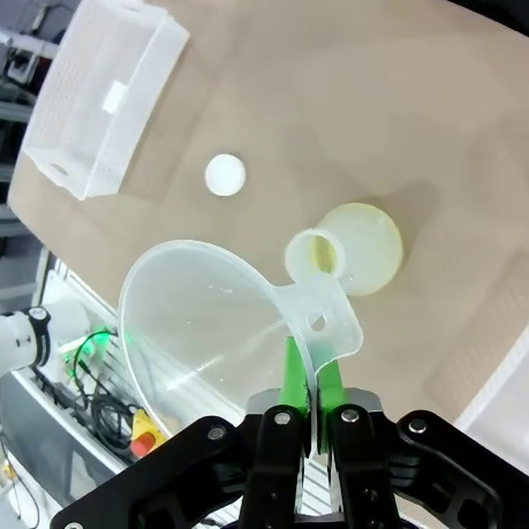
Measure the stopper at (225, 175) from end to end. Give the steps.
Real size ≈ 5.6 cm
Edge pixels: (225, 153), (225, 196)
Apparent size = 196 - 153 = 43 px
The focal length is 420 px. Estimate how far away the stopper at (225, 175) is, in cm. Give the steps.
Depth = focal length × real size / apparent size = 420 × 5.6 / 43 = 54.7 cm
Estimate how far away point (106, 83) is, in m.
0.61
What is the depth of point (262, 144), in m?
0.51
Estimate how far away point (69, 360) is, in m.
0.78
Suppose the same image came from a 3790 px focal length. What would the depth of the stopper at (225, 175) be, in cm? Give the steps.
Depth = focal length × real size / apparent size = 3790 × 5.6 / 43 = 493.6 cm
